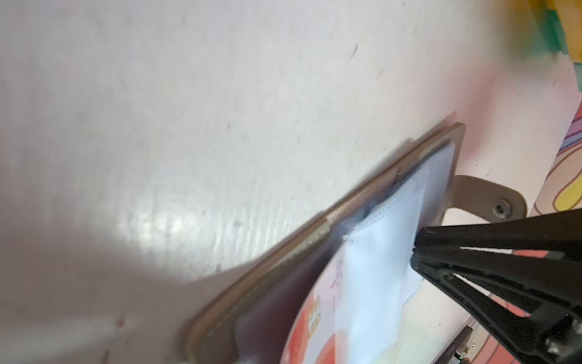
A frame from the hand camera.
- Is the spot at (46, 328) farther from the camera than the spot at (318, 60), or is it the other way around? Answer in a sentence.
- The more distant is the spot at (318, 60).
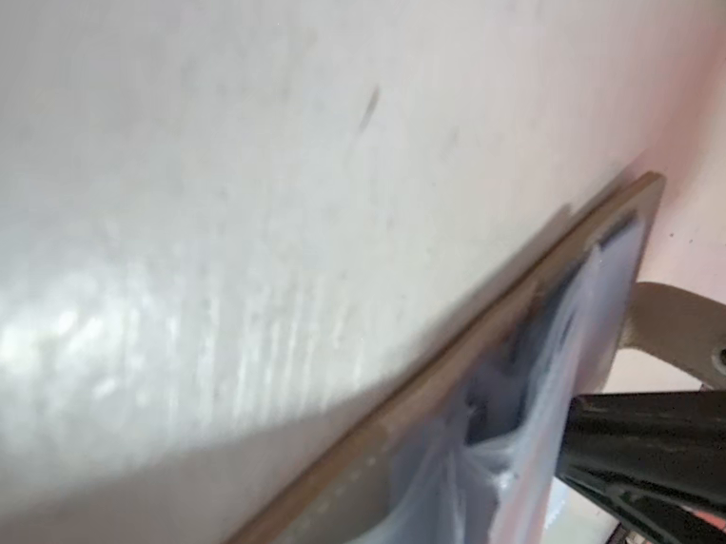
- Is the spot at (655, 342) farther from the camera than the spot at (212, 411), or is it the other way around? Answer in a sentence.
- The more distant is the spot at (655, 342).
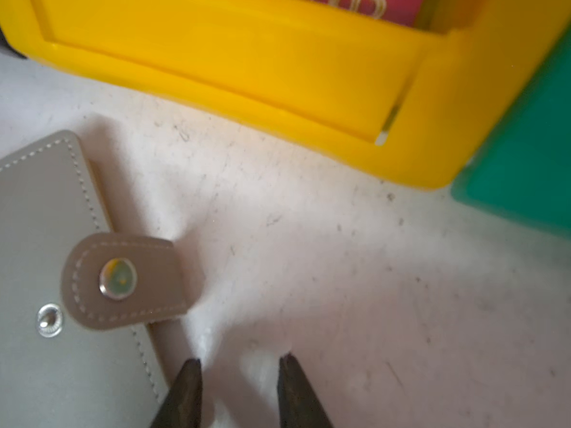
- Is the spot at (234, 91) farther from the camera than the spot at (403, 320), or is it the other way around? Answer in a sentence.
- The more distant is the spot at (403, 320).
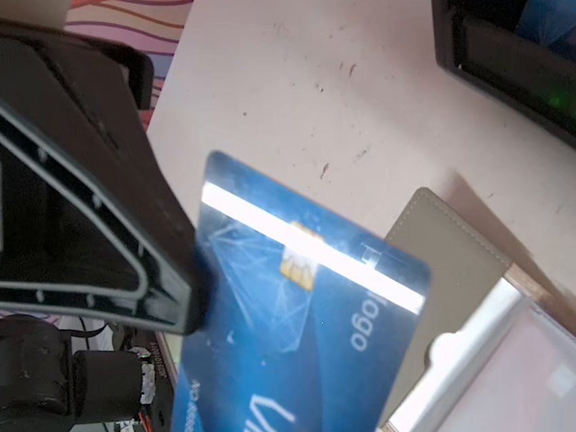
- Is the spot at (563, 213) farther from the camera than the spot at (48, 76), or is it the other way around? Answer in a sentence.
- The more distant is the spot at (563, 213).
